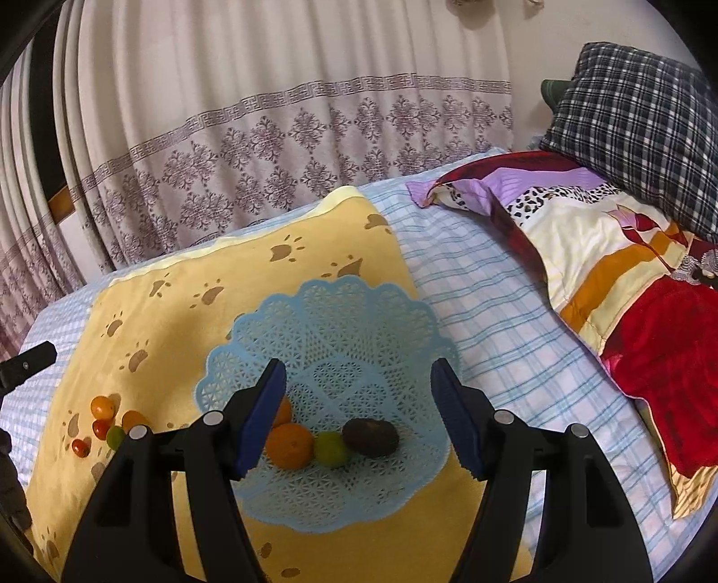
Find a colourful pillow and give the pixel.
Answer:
(628, 287)

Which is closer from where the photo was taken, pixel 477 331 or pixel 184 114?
pixel 477 331

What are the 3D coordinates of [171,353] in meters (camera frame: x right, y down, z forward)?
(-0.250, 0.080, 0.308)

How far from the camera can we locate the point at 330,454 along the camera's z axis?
0.564 feet

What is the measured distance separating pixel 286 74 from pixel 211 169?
35.0 centimetres

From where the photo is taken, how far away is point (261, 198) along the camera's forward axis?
0.798m

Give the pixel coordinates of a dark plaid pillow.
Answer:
[637, 126]

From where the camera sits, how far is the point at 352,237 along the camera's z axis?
0.410 meters

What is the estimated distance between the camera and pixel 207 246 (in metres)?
0.508

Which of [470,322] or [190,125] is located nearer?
[470,322]

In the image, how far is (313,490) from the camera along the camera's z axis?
0.161 metres

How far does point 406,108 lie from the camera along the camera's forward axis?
676 mm

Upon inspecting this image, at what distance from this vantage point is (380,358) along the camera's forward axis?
242 millimetres

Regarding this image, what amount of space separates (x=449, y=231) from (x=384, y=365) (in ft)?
0.849

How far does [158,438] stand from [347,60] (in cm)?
89.5

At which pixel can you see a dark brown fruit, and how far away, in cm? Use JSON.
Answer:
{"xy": [371, 437], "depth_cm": 16.9}

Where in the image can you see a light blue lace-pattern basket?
[359,332]

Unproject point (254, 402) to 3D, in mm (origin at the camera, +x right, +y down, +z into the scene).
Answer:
(-34, 36, 83)

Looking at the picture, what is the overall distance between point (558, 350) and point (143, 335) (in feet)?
1.804

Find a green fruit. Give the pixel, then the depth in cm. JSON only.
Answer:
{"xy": [331, 450], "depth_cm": 17.4}

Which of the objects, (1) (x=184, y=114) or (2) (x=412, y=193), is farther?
(1) (x=184, y=114)

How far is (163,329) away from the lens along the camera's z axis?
34.6cm
